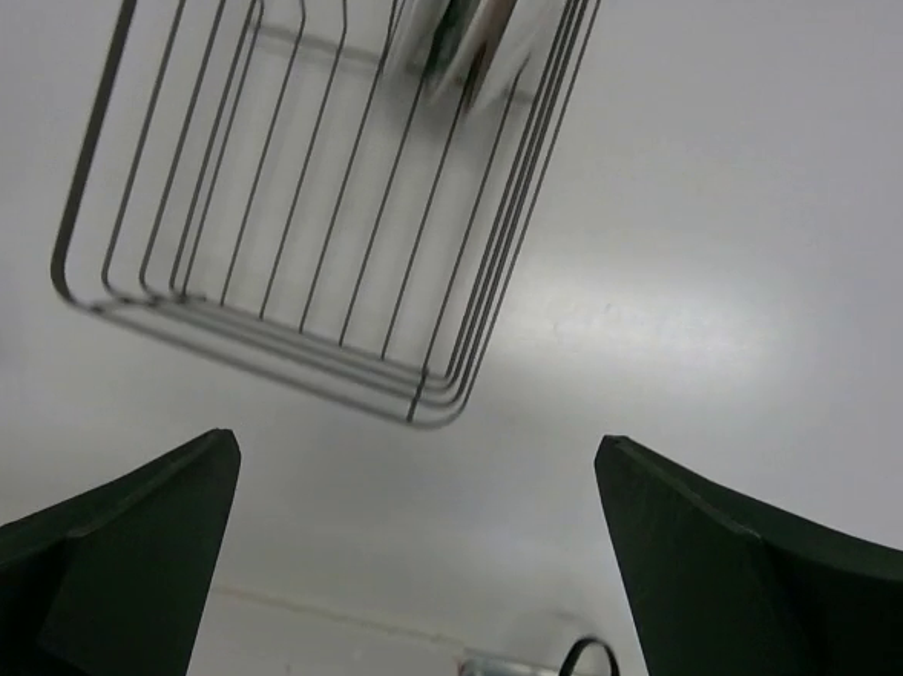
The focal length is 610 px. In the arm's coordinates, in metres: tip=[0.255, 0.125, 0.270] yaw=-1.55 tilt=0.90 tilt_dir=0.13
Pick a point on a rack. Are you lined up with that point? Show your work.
Rack: pixel (318, 223)
Going straight down, the gripper lands at: (471, 405)
Offset right in the picture ≈ -0.110 m
Offset up in the picture ≈ 0.132 m
Picture right, in the arm's axes = (cos(yaw), sin(yaw)) = (cos(-1.55), sin(-1.55)) = (0.021, -1.000)
Picture up, in the arm's axes = (-sin(yaw), cos(yaw)) = (1.000, 0.021)
Move = offset right * picture right + offset up * picture up = -0.110 * (0.021, -1.000) + 0.132 * (1.000, 0.021) = (0.130, 0.113) m
Goal = tip + move = (0.255, 0.125) + (0.130, 0.113) = (0.385, 0.238) m
Distance to move = sqrt(0.130^2 + 0.113^2) = 0.172 m
Lined up (within 0.02 m)? 0.172 >= 0.02, so no
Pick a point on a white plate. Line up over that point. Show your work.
White plate: pixel (537, 11)
Going straight down, the gripper lands at: (471, 405)
Offset right in the picture ≈ 0.040 m
Offset up in the picture ≈ 0.187 m
Picture right, in the arm's axes = (cos(yaw), sin(yaw)) = (cos(-1.55), sin(-1.55)) = (0.021, -1.000)
Picture up, in the arm's axes = (-sin(yaw), cos(yaw)) = (1.000, 0.021)
Move = offset right * picture right + offset up * picture up = 0.040 * (0.021, -1.000) + 0.187 * (1.000, 0.021) = (0.188, -0.036) m
Goal = tip + move = (0.255, 0.125) + (0.188, -0.036) = (0.443, 0.089) m
Distance to move = sqrt(0.188^2 + (-0.036)^2) = 0.191 m
Lined up already (within 0.02 m)? 0.191 >= 0.02, so no
